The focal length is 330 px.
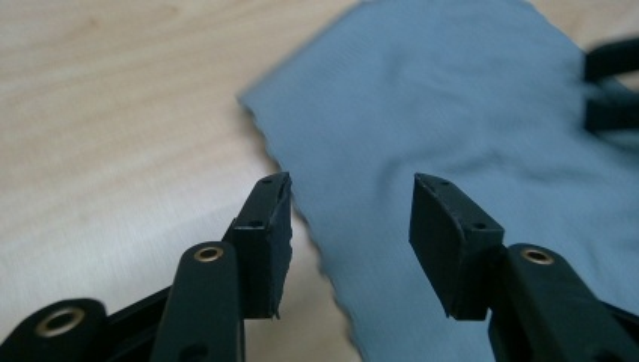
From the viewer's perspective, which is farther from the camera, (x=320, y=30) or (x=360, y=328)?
(x=320, y=30)

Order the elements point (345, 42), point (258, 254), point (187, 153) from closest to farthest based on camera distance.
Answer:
point (258, 254), point (187, 153), point (345, 42)

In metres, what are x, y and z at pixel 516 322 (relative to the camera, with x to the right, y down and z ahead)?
(0.037, 0.027, 0.062)

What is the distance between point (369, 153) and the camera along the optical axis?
16.2 cm

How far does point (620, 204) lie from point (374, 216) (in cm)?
13.6

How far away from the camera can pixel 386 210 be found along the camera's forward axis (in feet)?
0.487

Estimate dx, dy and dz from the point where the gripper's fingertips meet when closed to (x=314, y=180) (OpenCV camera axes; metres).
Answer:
(-0.012, -0.008, 0.037)

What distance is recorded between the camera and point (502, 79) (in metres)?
0.206

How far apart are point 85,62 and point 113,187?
76mm

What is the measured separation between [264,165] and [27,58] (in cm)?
12.8

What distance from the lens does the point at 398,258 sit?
138 millimetres

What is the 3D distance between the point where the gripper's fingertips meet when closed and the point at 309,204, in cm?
3.4

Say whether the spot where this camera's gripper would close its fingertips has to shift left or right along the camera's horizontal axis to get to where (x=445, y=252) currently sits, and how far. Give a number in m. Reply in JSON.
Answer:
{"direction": "right", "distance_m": 0.021}

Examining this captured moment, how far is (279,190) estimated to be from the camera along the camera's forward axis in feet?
0.297

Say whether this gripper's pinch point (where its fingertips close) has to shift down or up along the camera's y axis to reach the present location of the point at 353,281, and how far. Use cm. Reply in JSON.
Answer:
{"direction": "down", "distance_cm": 3.2}

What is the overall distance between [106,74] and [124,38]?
27mm

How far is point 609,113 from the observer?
17.8 centimetres

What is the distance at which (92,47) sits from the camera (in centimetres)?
16.8

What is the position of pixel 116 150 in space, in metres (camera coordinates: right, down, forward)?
(-0.089, -0.014, 0.142)

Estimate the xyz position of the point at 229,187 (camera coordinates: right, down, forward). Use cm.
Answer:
(-3.9, 0.3, 14.2)

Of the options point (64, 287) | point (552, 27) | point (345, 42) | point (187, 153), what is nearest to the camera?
point (64, 287)

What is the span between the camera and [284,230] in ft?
0.288

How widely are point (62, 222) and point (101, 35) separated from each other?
107mm

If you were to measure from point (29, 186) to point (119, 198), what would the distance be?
3.4 cm

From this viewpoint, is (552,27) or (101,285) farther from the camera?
(552,27)

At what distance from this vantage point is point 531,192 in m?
0.166
